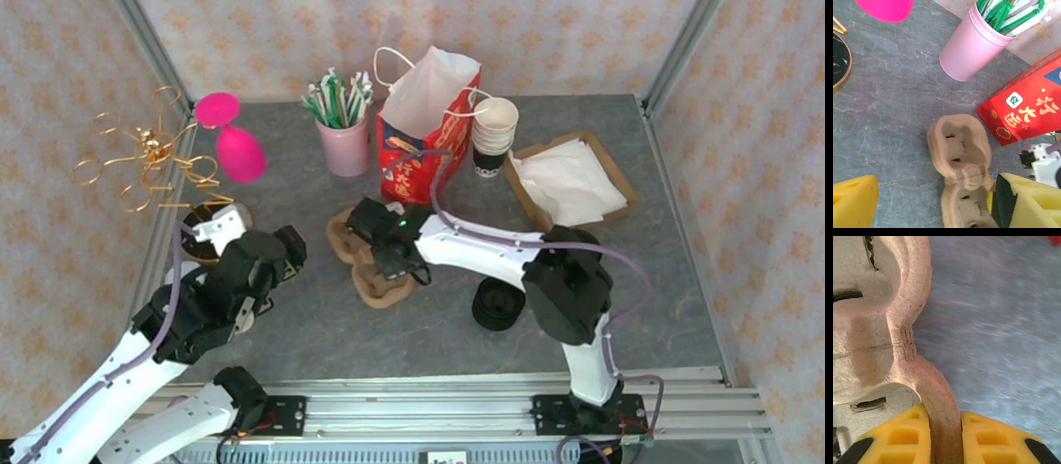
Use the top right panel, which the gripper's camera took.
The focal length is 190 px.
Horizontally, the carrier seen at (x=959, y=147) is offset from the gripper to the right.
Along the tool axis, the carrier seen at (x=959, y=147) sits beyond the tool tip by 22.3 cm.
